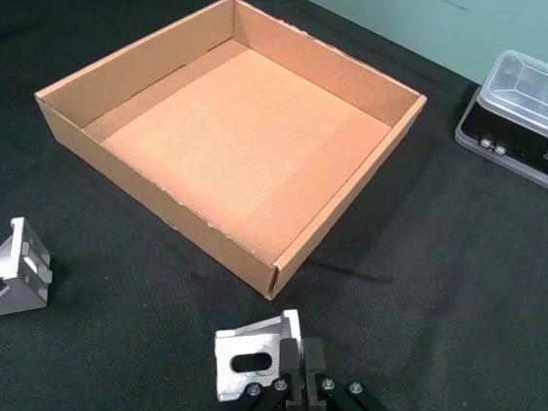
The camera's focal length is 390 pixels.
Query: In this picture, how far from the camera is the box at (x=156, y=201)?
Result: It's about 0.236m away.
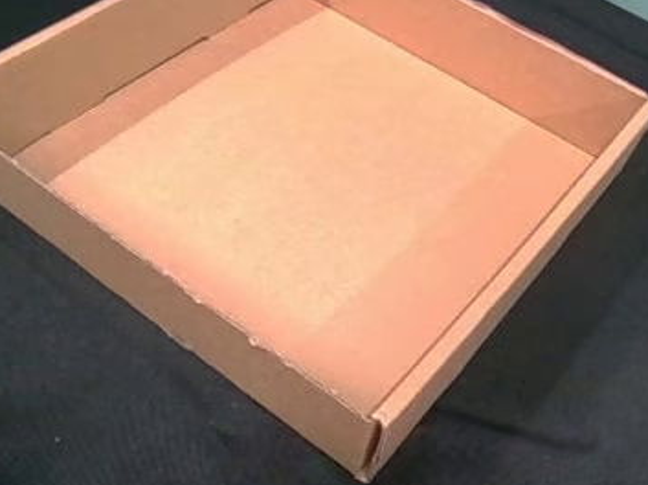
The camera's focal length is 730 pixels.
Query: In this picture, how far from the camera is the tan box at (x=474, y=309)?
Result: It's about 0.220m away.
